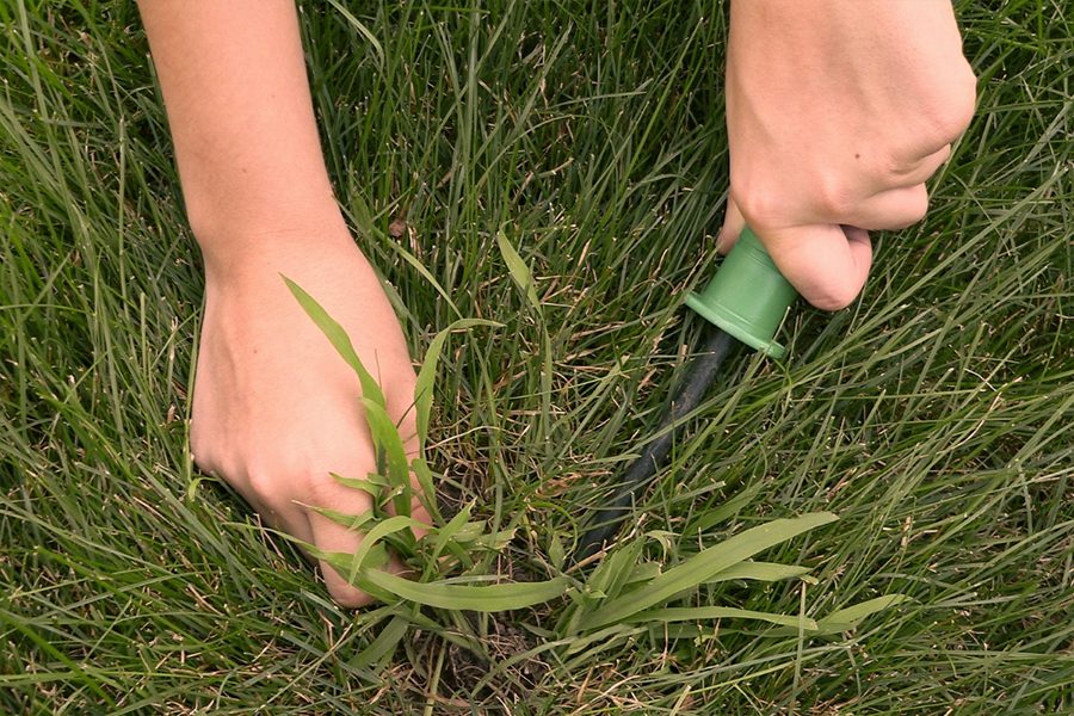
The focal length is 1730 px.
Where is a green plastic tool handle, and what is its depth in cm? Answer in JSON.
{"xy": [747, 296], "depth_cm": 66.3}
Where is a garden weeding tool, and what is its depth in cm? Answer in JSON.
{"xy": [732, 323], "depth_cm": 66.6}
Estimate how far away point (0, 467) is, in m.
0.657
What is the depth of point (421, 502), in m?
0.635
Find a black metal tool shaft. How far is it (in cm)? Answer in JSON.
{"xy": [658, 445], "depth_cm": 66.7}
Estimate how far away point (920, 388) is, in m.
0.695
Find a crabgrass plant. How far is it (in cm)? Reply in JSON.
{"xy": [465, 535], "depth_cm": 62.2}
